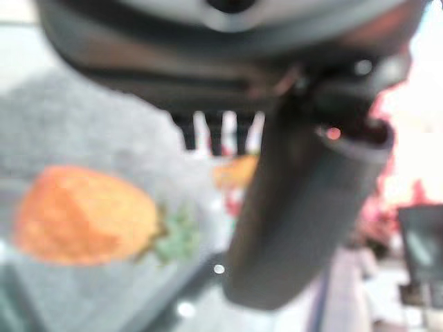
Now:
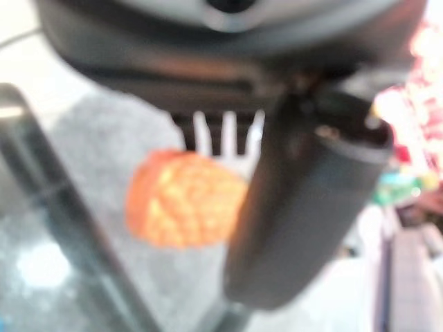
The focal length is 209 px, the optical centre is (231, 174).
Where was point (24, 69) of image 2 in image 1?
out of view
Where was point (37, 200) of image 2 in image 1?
out of view
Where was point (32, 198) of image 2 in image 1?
out of view
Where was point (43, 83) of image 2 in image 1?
out of view
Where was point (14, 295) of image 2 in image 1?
out of view
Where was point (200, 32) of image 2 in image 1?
on the gripper
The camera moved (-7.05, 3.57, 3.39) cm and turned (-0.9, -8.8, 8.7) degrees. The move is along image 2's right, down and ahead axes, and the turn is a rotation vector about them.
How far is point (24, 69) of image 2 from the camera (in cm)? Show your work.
Same point in image 1: out of view, so can't triangulate
Depth by eye ≈ 16.7 cm
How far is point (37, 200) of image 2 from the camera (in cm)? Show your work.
Same point in image 1: out of view, so can't triangulate
Depth by eye ≈ 15.6 cm
